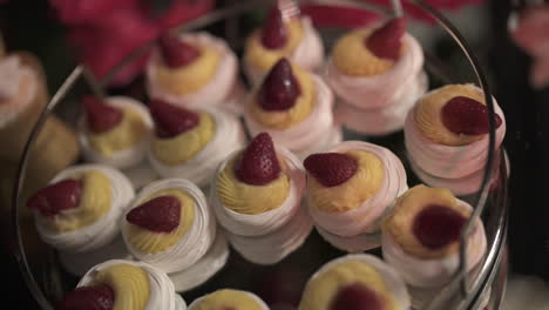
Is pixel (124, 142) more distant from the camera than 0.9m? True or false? False.
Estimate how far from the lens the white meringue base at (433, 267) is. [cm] ~46.3cm.
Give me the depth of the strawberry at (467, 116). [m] ~0.500m.
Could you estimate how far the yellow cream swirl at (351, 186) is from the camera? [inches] ~19.7in.
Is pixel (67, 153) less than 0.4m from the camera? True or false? False.
